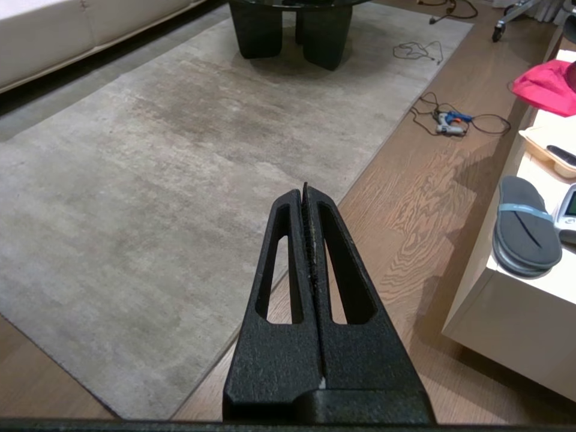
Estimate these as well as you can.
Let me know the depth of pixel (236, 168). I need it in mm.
1566 mm.
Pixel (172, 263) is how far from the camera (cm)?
124.3 cm.
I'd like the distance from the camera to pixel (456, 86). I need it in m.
2.076 m.
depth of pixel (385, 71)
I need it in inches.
84.8 in.
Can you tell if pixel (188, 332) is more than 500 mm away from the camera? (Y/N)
Y.
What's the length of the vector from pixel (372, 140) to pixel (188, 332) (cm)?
113.2 cm.
